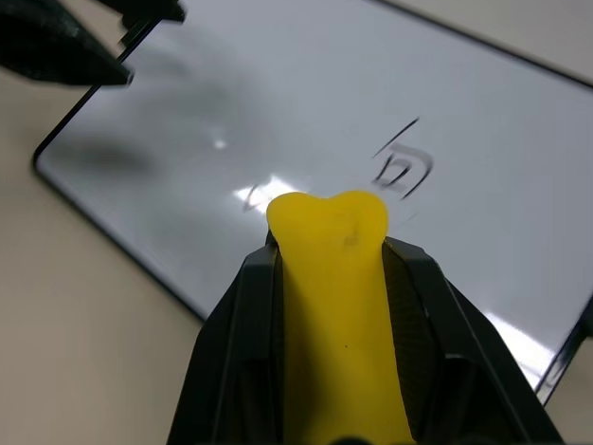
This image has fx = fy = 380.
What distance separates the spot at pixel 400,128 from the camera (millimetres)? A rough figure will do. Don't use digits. One hundred seventy-eight millimetres.
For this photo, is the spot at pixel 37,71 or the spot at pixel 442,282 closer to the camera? The spot at pixel 442,282.
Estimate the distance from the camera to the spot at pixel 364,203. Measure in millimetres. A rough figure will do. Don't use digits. One hundred two millimetres.
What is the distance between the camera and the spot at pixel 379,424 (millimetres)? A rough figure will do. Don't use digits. Eighty millimetres.
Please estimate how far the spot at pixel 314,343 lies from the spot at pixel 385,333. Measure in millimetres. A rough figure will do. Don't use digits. Seventeen millimetres.
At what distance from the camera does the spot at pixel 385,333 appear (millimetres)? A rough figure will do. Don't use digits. Eighty-seven millimetres.
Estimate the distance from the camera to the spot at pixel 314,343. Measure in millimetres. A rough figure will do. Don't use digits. Eighty-seven millimetres.
